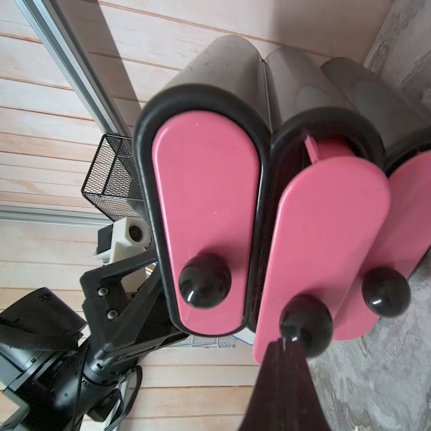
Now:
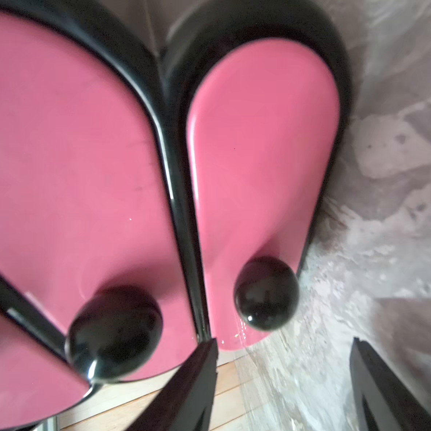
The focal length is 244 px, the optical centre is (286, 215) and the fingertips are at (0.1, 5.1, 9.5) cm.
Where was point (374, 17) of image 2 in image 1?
out of view
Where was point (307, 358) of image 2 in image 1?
[391, 359]
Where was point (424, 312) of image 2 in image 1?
out of view
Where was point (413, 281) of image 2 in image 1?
out of view
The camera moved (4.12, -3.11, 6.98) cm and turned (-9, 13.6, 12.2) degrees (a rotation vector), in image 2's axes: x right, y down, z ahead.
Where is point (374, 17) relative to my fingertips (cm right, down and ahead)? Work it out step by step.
Match in image 1: out of view, so can't triangulate
Estimated depth ≈ 7.5 cm
Right of the camera ≈ 2.8 cm
Down from the camera ≈ -5.7 cm
Offset = (right, down, depth) - fingertips = (2.8, -5.7, 7.5) - (0.1, 5.1, 9.5) = (2.7, -10.8, -2.0) cm
Is that point where the fingertips would close? no
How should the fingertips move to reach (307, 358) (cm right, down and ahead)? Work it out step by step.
Match in image 1: (391, 359)
Lens distortion: small
Corrected for the turn = (391, 359) rotated by (9, -13.6, -12.2) degrees = (343, 287)
Disparity in y = 287 - 358 = -71 px
Pixels from centre = 287 - 215 = 72 px
Depth = (focal length · move down - pixels from centre · move ahead) / disparity = (244 · (-3.11) - 72 · 6.98) / (-71) = (-758.84 - 502.56) / (-71) = -1261.4 / (-71) = 17.8 cm
Right of the camera ≈ 1.6 cm
Down from the camera ≈ 9.8 cm
Offset = (right, down, depth) - fingertips = (1.6, 9.8, 17.8) - (0.1, 5.1, 9.5) = (1.5, 4.7, 8.3) cm
Is that point where the fingertips would close? no
